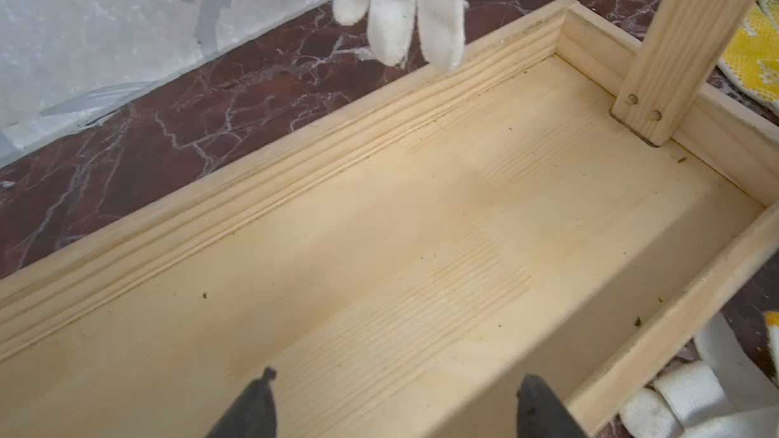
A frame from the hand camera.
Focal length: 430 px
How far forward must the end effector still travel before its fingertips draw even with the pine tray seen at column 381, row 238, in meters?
0.186 m

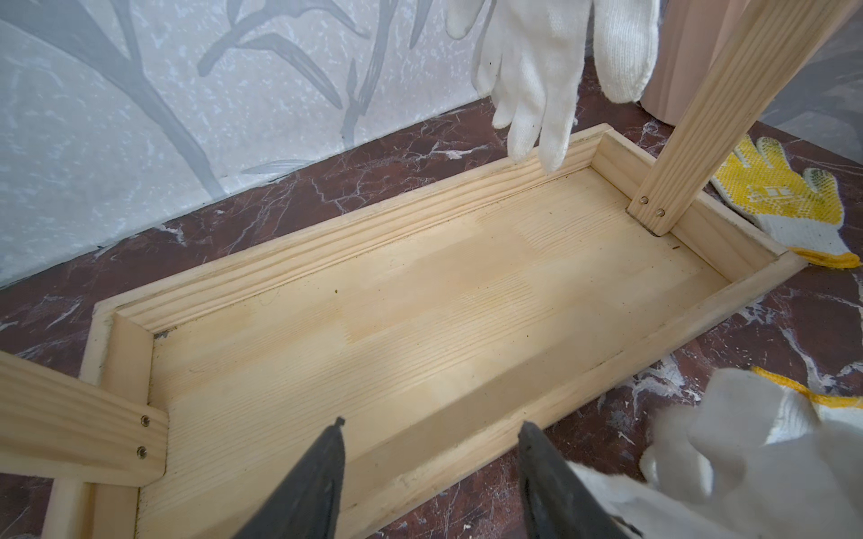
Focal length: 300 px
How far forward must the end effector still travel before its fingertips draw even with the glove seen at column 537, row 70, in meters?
0.153 m

